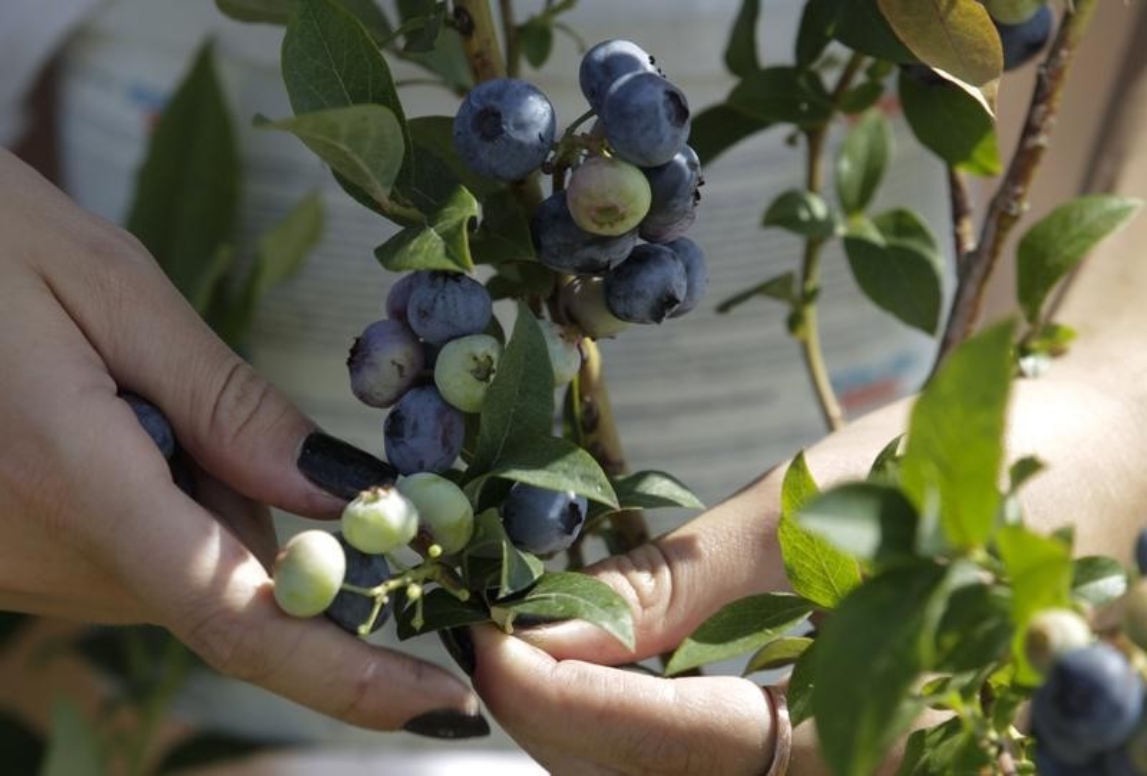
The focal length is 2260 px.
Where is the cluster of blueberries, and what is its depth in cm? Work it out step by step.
Position in the image: (602, 187)
Edge pixels: (522, 81), (668, 316)
Size in the image = sqrt((668 - 522)^2 + (316 - 81)^2) = 277 px
True size: about 3.9 cm
Depth = focal length * true size / size in the image = 2260 * 3.9 / 277 = 31.8 cm
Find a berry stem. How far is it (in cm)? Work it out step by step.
Position in the image: (815, 263)
Edge pixels: (826, 423), (855, 53)
Size in the image = sqrt((855 - 826)^2 + (423 - 53)^2) = 371 px
True size: about 7.3 cm
Depth = focal length * true size / size in the image = 2260 * 7.3 / 371 = 44.5 cm
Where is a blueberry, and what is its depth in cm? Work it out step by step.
Position in the image: (575, 241)
Edge pixels: (531, 221), (621, 261)
Size in the image = sqrt((621 - 531)^2 + (261 - 221)^2) = 98 px
True size: about 1.4 cm
Depth = focal length * true size / size in the image = 2260 * 1.4 / 98 = 32.3 cm
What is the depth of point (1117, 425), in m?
0.439
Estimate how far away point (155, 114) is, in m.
0.635
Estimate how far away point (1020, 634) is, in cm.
26.9
